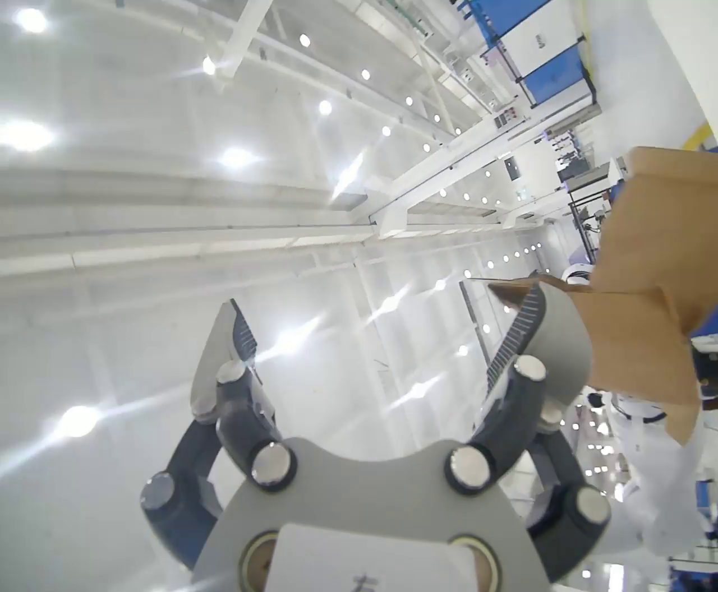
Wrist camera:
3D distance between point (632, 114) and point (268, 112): 4805 millimeters
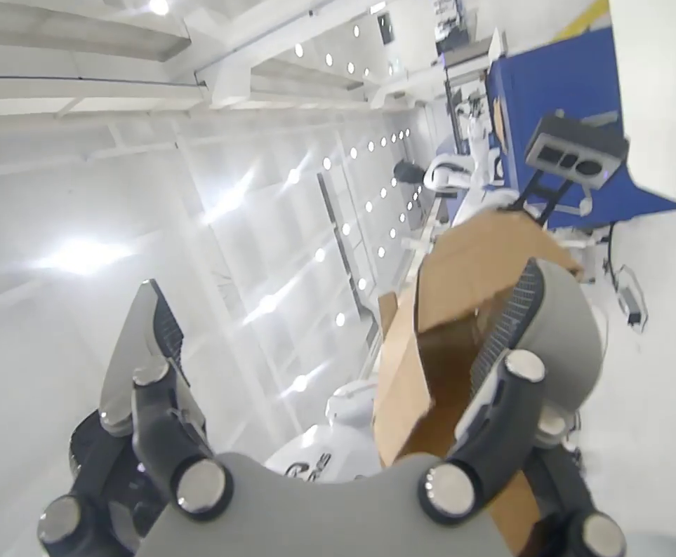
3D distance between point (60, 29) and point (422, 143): 6531 millimeters
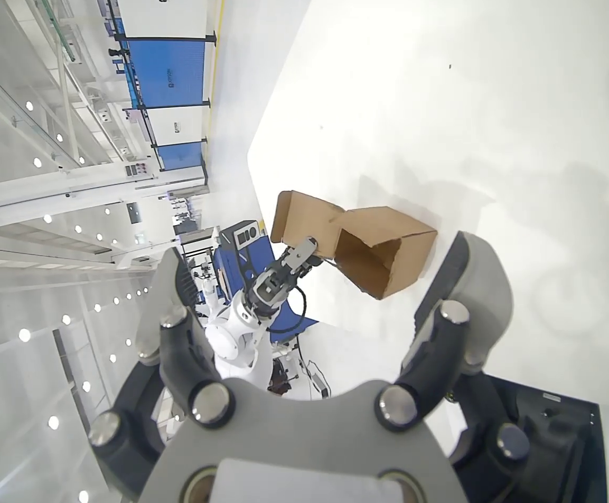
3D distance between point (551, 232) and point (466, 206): 78 millimeters
